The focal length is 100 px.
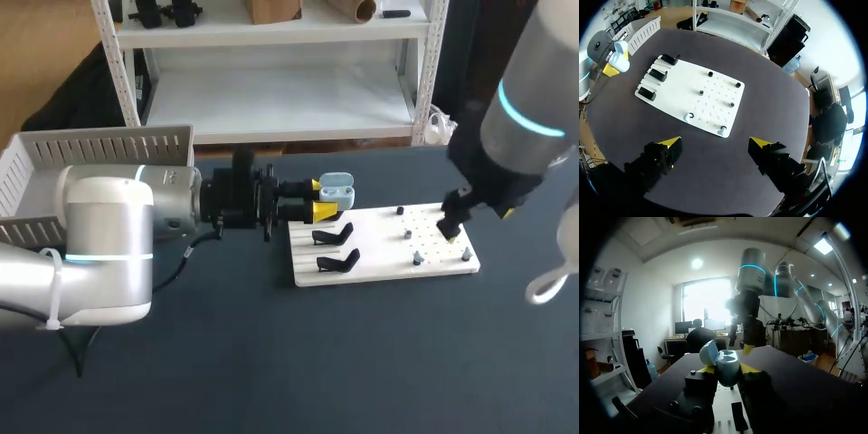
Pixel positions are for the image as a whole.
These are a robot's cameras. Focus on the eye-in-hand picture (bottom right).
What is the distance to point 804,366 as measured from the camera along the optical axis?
0.278m

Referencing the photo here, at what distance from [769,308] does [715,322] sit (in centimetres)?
172.0

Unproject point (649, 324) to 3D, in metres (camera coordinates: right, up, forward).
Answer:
(-1.802, 0.075, 1.631)

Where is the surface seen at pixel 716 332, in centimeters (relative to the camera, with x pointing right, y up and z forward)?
(-29.1, -13.2, 255.7)

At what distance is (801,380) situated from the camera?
0.206 metres

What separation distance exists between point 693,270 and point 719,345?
2143mm

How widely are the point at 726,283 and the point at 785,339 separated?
234.0cm

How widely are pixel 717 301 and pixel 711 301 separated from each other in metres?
0.200

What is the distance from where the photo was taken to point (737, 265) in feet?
7.169

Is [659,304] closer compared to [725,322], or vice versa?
[659,304]

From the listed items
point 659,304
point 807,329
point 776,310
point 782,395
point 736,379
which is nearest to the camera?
point 736,379

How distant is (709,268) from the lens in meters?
2.245

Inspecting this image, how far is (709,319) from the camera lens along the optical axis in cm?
246.0

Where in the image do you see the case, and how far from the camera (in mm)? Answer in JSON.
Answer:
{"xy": [725, 366], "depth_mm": 92}

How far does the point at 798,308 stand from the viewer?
8.258ft

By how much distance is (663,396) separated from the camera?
0.612 ft

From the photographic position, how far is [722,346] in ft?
7.329

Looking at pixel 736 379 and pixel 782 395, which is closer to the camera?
pixel 736 379
